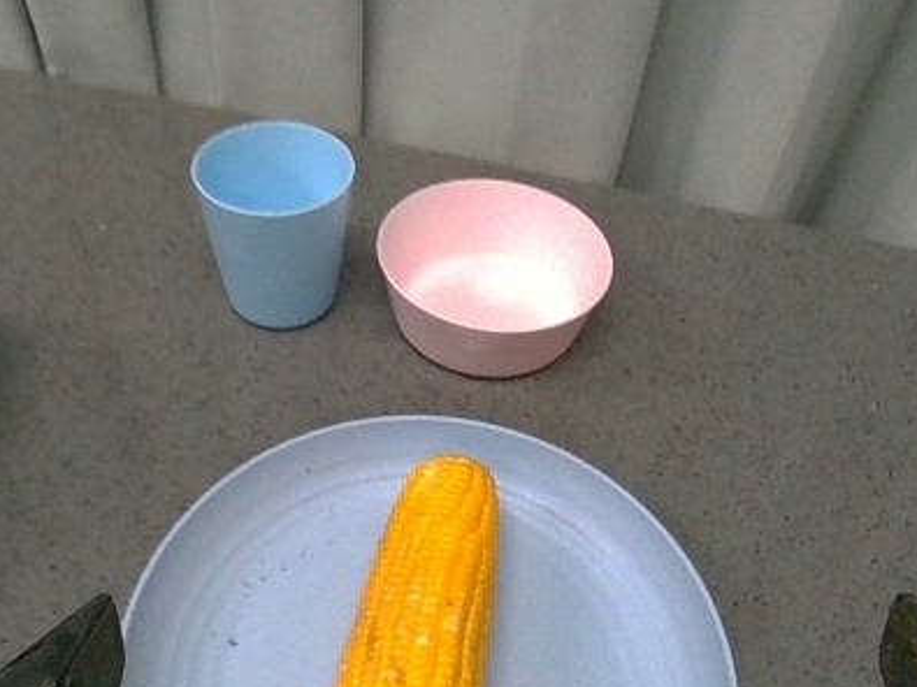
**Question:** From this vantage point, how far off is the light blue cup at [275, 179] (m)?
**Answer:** Roughly 0.488 m from the viewpoint.

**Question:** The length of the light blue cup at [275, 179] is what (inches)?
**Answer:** 4.1 in.

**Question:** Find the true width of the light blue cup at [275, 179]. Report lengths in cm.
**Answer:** It measures about 6.9 cm.

